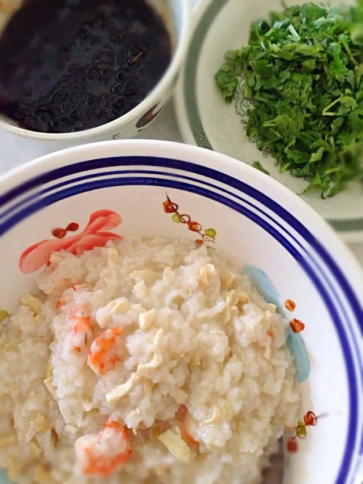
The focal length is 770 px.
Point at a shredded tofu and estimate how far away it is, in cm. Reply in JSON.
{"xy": [123, 389], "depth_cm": 31.4}
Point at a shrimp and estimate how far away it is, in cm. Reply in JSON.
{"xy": [103, 450], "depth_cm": 31.5}
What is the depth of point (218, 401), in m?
0.318
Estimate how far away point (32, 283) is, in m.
0.348
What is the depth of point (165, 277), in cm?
33.4
